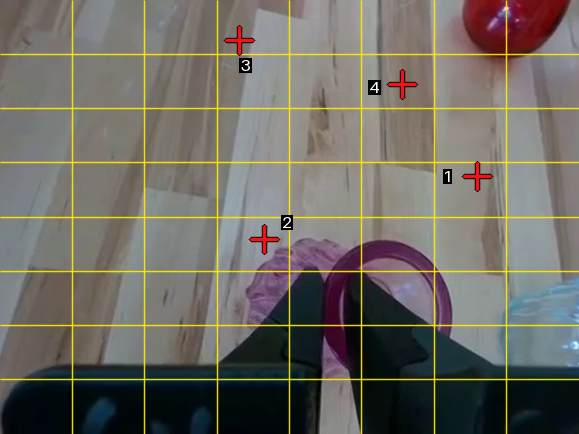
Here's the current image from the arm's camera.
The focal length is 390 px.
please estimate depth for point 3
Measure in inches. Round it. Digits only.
10
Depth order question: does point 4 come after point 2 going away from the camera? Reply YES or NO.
YES.
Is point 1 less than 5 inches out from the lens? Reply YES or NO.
NO.
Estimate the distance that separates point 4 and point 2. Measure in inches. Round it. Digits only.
6
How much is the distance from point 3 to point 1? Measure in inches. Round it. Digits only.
7
